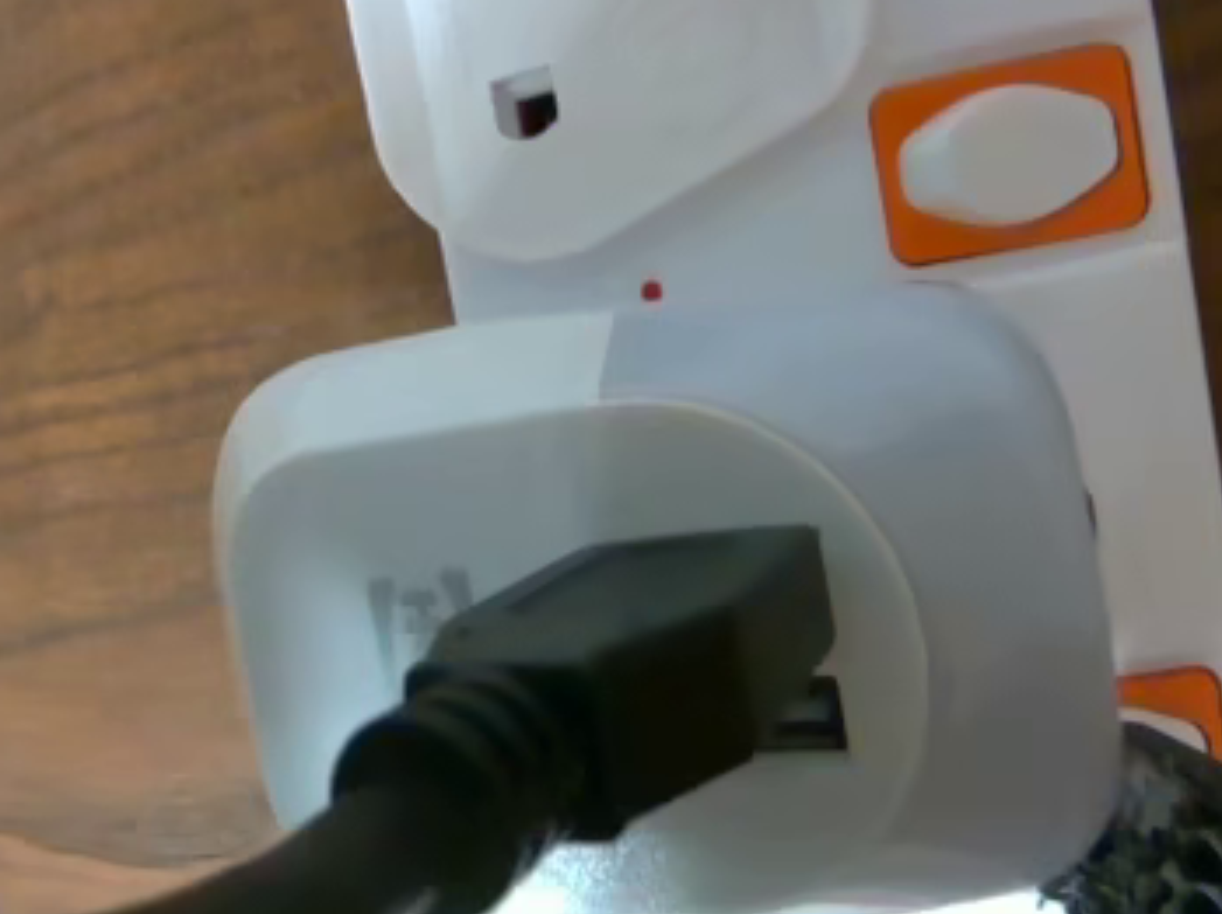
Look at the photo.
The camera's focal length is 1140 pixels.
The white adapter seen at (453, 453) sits 0.08 meters from the camera.
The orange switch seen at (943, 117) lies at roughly 0.09 meters from the camera.
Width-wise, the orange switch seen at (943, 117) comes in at 0.02 meters.
